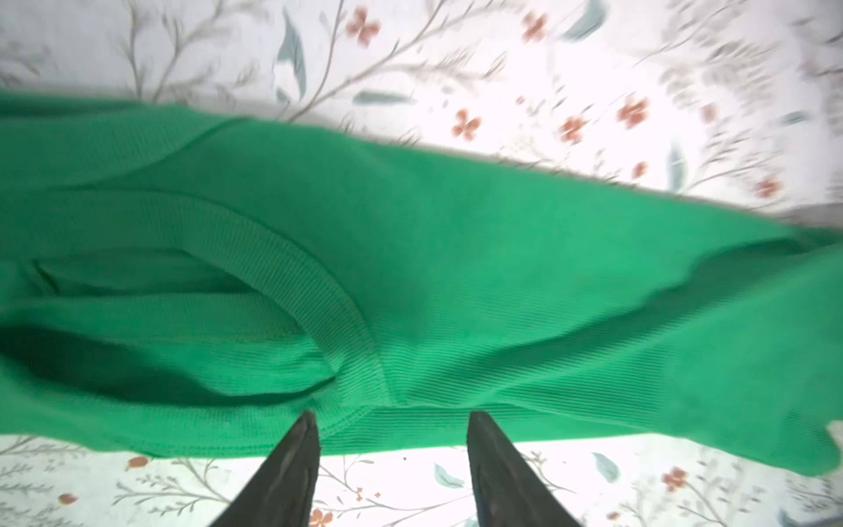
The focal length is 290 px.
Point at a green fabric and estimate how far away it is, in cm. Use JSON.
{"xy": [244, 271], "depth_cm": 12.5}
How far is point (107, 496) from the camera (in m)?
0.148
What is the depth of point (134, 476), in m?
0.148
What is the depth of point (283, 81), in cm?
13.2
